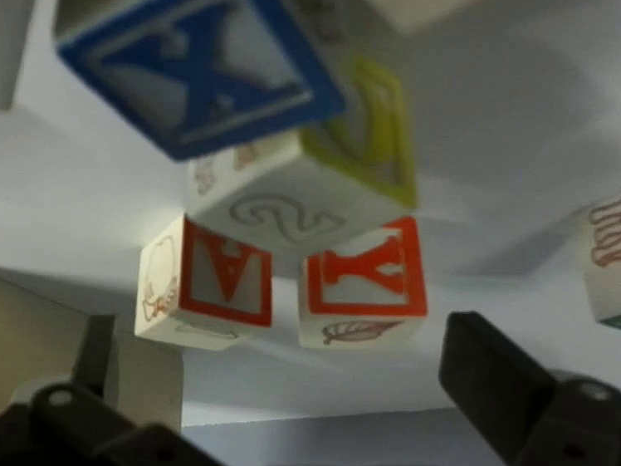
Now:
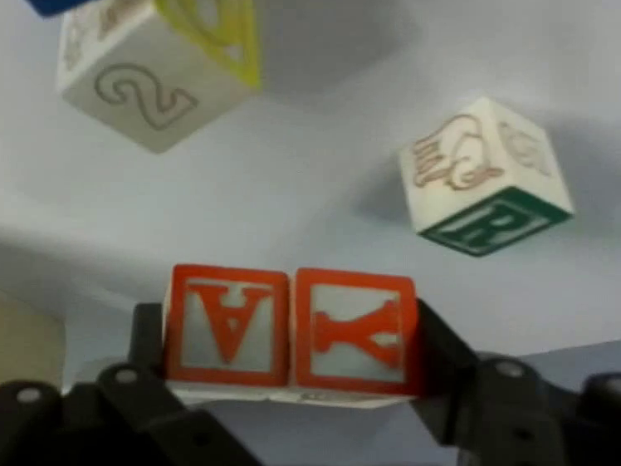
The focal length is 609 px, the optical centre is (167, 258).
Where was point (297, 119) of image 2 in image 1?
[449, 190]
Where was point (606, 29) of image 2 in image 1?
out of view
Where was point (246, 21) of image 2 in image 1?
[400, 121]
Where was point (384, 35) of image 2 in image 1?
[567, 111]
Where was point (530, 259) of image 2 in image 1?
out of view
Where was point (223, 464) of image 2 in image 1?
on the gripper
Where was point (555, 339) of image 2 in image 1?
out of view
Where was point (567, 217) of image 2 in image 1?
out of view
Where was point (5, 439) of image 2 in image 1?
on the gripper
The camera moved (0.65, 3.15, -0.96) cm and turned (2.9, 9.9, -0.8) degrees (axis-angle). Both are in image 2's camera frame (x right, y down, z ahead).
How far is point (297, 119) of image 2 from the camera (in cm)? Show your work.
In image 1: (449, 190)
Lens distortion: small
Without the rotation = (449, 190) rotated by (-2.9, -9.9, 0.8) degrees = (329, 227)
Parallax in y = 227 − 119 = 108 px
Pixels from centre = 227 − 258 = -31 px
Depth = (focal length × move down − pixels from centre × move ahead) / parallax = (609 × 3.15 − (-31) × (-0.96)) / 108 = (1918.35 − 29.76) / 108 = 1888.59 / 108 = 17.5 cm
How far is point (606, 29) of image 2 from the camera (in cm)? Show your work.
In image 1: out of view, so can't triangulate
Depth by eye ≈ 14.5 cm
